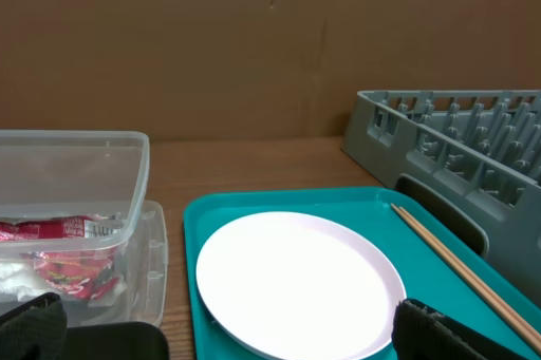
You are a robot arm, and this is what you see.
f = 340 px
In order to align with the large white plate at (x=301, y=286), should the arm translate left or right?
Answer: Right.
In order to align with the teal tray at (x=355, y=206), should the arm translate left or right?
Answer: Right.
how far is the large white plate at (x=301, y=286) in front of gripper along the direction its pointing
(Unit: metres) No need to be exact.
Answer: 0.18 meters.
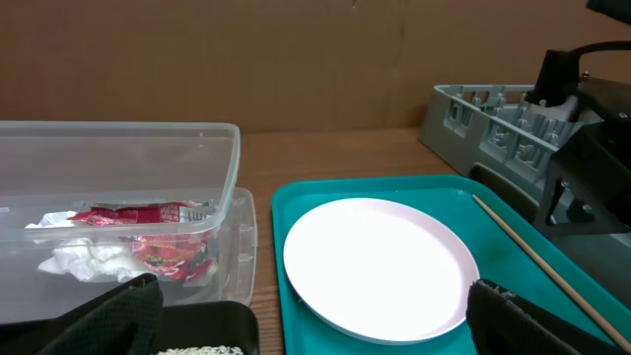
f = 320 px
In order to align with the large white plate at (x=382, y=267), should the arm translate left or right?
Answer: Right.
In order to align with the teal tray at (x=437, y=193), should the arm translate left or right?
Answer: Right.
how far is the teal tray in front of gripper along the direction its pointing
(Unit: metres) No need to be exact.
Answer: 0.33 meters.
